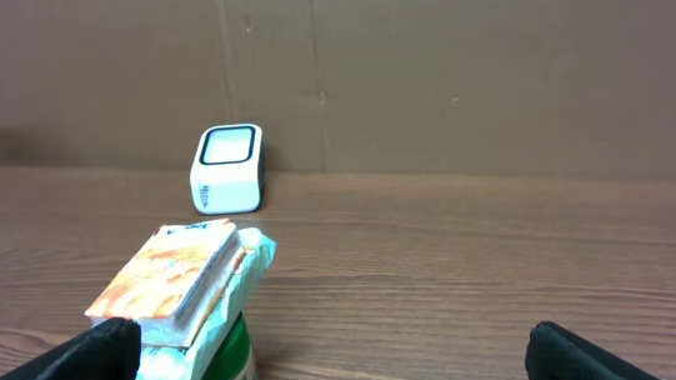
The spot at pixel [569, 270] vs the spot at pixel [540, 91]: is the first one farther from the camera?
No
Find the distance between the spot at pixel [526, 90] and the camera. Answer in metres. Just the number.
0.543
Measure the spot at pixel [526, 90] to the spot at pixel [569, 270], straight line. Answer in metres. Just the number.
0.261
Okay, the spot at pixel [381, 30] versus the spot at pixel [155, 330]: which one's closer to the camera?
spot at pixel [155, 330]
Compute the depth of the spot at pixel [502, 145] in camera coordinates. Answer in metres. Just the number.
0.581
